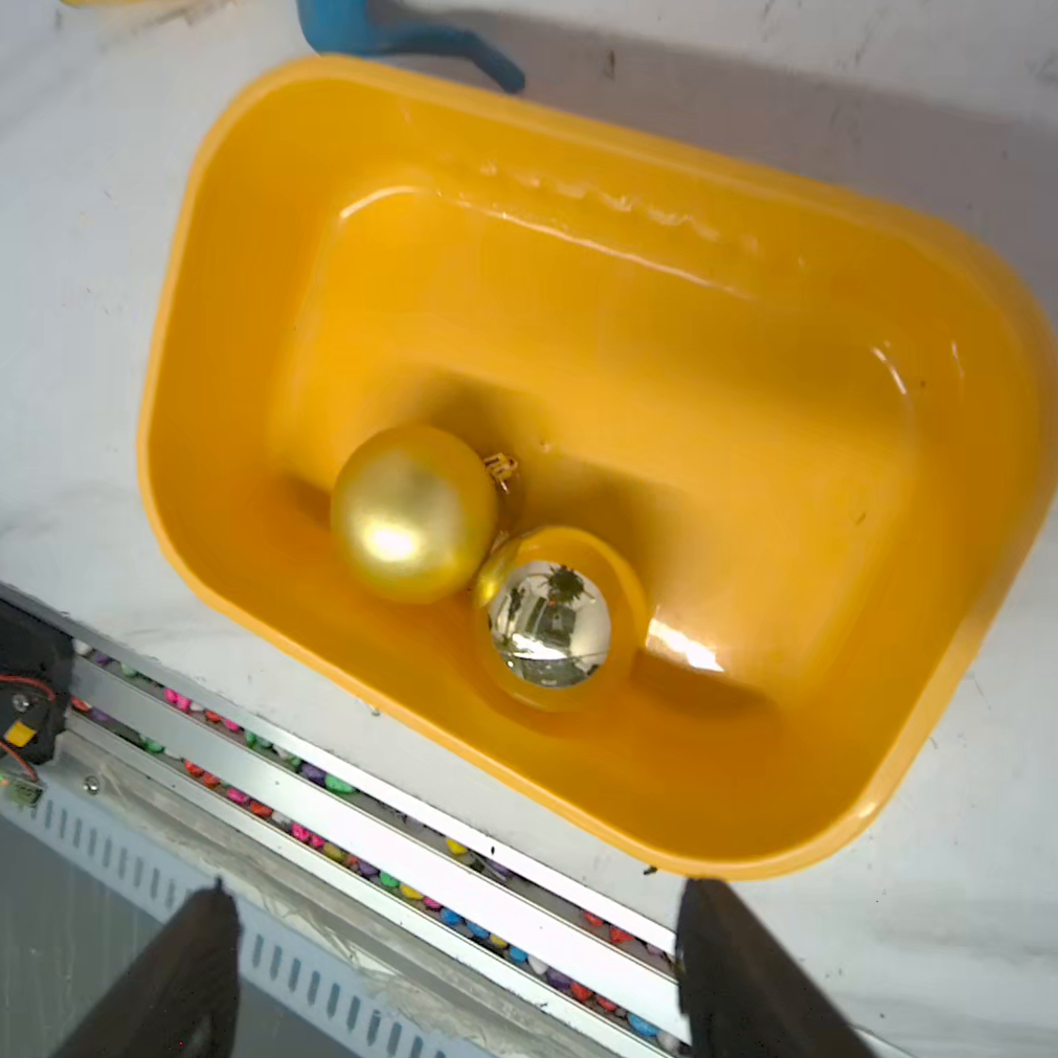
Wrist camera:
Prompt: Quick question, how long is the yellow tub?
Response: 258 mm or so.

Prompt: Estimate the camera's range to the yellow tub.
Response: It's 156 mm away.

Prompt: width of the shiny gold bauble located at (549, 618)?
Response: It's about 58 mm across.

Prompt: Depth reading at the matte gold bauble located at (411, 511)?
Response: The matte gold bauble located at (411, 511) sits about 239 mm away.

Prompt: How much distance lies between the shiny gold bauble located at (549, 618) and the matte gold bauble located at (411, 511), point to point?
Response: Approximately 57 mm.

